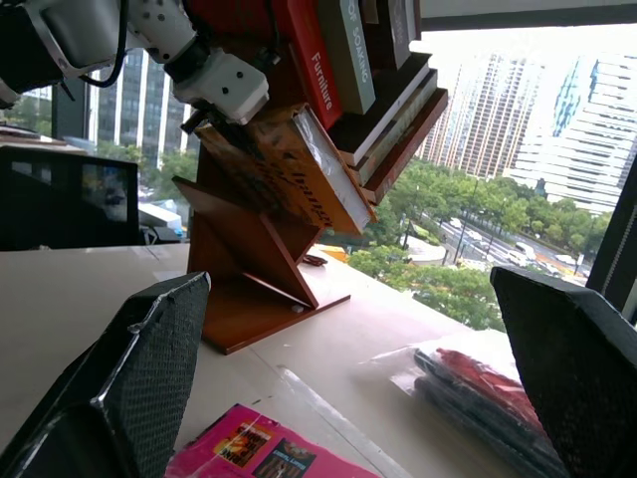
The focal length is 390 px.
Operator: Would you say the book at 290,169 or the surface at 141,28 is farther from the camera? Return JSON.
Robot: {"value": "book at 290,169"}
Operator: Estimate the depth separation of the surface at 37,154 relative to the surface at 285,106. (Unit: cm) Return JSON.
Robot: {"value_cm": 49}
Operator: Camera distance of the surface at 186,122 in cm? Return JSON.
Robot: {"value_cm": 40}
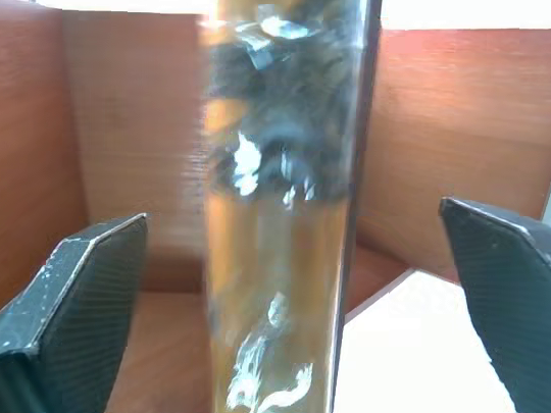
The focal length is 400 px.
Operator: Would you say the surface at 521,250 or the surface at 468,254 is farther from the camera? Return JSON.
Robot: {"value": "surface at 468,254"}
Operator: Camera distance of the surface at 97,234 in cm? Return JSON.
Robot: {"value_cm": 9}
